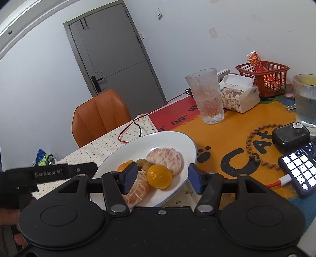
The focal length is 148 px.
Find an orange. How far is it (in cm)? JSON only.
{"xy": [159, 176], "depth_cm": 21.1}
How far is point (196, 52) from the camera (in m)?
0.869
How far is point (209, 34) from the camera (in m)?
0.663
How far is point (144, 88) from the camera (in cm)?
196.7
